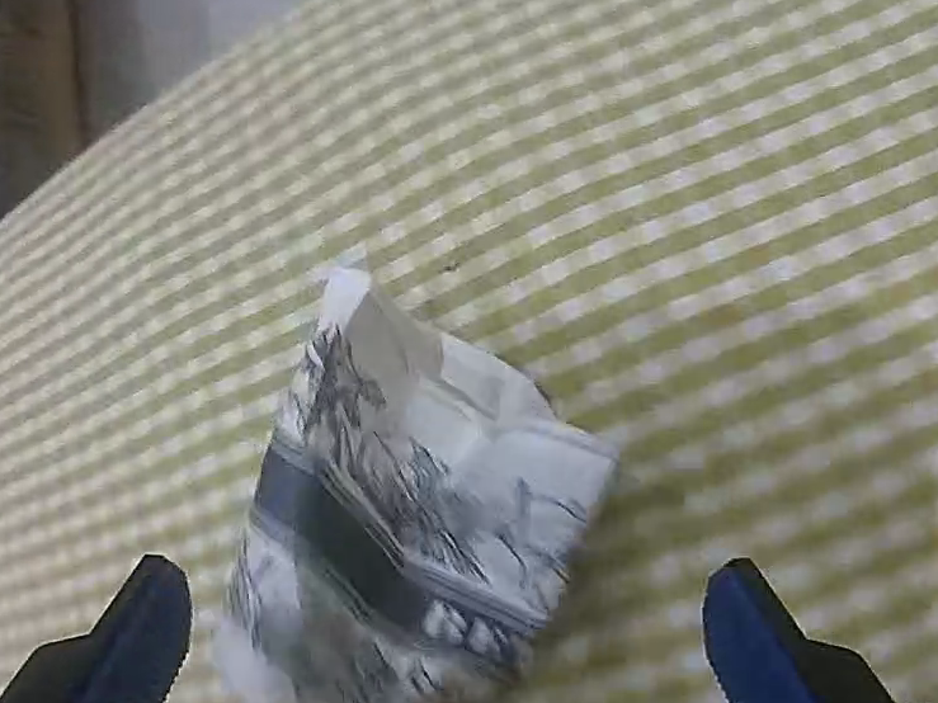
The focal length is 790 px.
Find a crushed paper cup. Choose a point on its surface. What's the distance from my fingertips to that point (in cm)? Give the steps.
Where the fingertips would meet: pixel (451, 584), depth ≈ 12.9 cm
Crushed paper cup: pixel (427, 500), depth ≈ 14.7 cm
Forward = object depth - fingertip depth = 14.7 - 12.9 = 1.8 cm
Right of the fingertips ≈ -0.4 cm
Down from the fingertips ≈ -1.1 cm
Distance = √(forward² + right² + down²) = √(1.8² + (-0.4)² + (-1.1)²) = 2.1 cm
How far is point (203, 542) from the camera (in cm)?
20.5
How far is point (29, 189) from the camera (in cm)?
64.3
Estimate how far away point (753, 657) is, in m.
0.09
